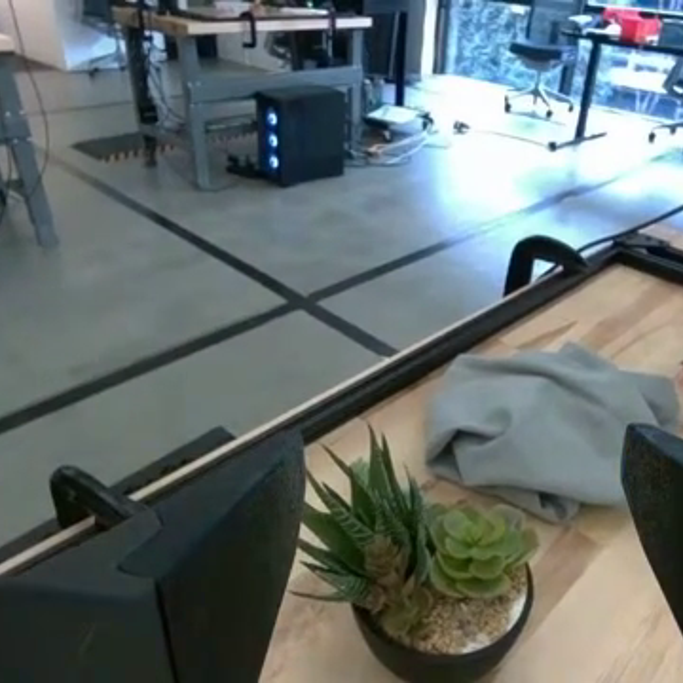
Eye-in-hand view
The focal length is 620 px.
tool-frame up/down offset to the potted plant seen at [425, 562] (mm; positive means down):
158
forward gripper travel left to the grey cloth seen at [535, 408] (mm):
331
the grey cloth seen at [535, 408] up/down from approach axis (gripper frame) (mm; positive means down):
149
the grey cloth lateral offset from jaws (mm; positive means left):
-89
